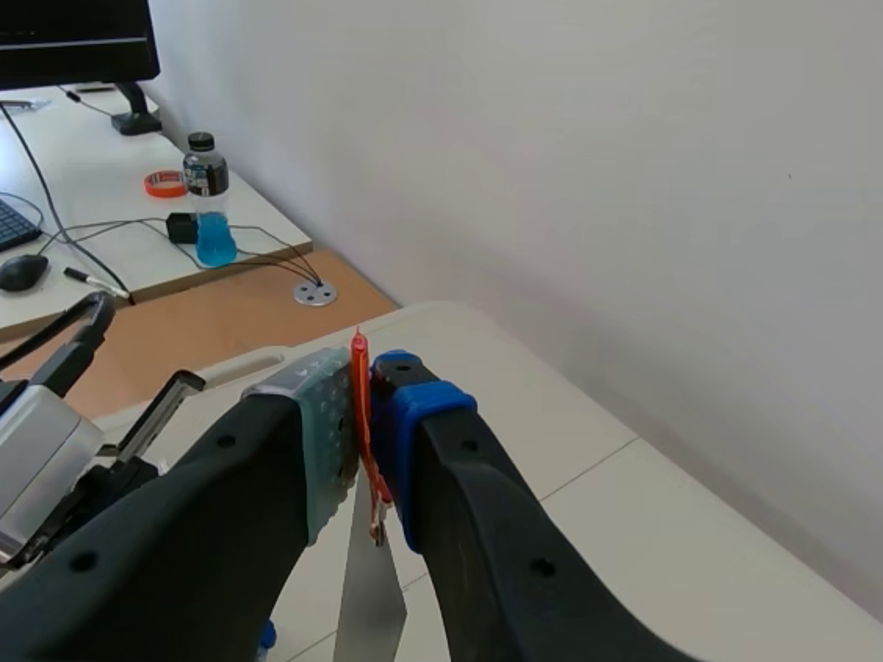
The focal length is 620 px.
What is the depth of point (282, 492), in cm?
9.7
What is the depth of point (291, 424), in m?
0.10
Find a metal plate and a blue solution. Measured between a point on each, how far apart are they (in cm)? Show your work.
Metal plate: at (310, 293), depth ≈ 106.8 cm
Blue solution: at (216, 246), depth ≈ 108.5 cm
Offset in the image plane ≈ 19.1 cm
Depth offset = 108.5 - 106.8 = 1.7 cm
Distance = √(offset in the image plane² + depth offset²) = √(19.1² + 1.7²) = 19.2 cm
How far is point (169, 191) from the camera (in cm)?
126.3
